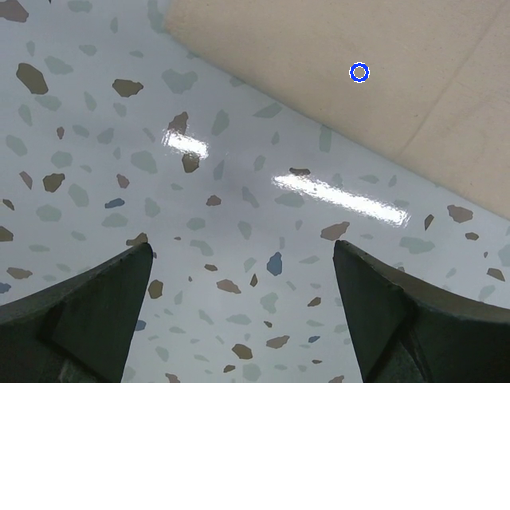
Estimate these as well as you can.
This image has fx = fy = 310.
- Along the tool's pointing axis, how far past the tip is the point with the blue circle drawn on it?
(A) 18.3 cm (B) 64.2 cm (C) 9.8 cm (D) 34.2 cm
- C
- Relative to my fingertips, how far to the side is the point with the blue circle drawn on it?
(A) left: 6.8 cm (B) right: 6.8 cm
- B
